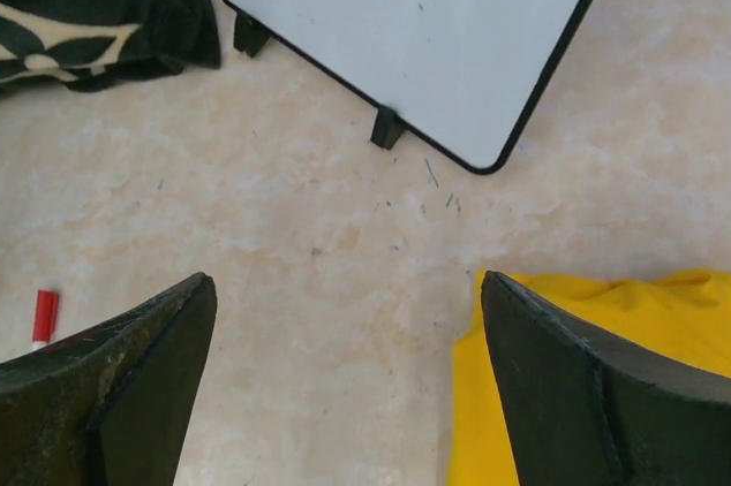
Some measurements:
Q: The distance from the gripper fingertips to the whiteboard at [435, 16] is what?
A) 21 centimeters B) 33 centimeters
A: A)
Q: distance gripper fingertips→the marker?
A) 56 centimeters B) 36 centimeters C) 14 centimeters D) 23 centimeters
A: B)
